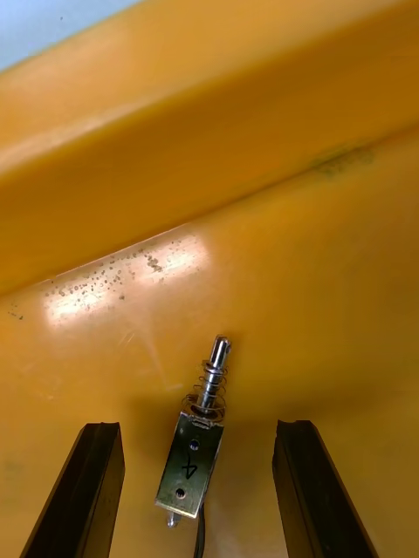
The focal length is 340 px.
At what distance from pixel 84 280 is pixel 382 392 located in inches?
4.05

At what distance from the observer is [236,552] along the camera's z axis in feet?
0.370

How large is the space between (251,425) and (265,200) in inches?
2.87

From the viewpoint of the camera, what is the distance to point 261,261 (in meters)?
0.109

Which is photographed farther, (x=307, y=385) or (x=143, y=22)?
(x=307, y=385)

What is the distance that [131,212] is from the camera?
3.29 inches

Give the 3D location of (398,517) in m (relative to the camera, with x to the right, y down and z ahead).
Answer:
(0.062, 0.077, 0.106)

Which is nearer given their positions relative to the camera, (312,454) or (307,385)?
(312,454)

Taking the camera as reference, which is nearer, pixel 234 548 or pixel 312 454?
pixel 312 454

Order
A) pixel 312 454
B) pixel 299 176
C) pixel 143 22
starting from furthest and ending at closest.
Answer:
pixel 299 176, pixel 312 454, pixel 143 22

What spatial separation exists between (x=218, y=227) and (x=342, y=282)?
0.042 meters

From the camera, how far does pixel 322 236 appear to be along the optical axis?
10.7cm

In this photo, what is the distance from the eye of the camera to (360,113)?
0.076 meters

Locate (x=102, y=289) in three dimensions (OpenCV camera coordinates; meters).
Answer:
(-0.033, 0.006, 0.116)

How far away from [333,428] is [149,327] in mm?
67

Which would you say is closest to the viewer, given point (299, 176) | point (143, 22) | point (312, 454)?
point (143, 22)

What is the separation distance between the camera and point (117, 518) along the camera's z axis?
11.8 cm

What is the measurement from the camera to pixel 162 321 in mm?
114

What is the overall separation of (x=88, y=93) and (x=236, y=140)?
2.9 centimetres

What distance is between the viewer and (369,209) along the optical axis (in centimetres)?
10.5

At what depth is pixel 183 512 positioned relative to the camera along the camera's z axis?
9.9cm

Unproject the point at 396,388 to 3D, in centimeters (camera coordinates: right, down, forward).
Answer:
(6.1, 3.7, 10.5)

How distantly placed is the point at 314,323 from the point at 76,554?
83 millimetres
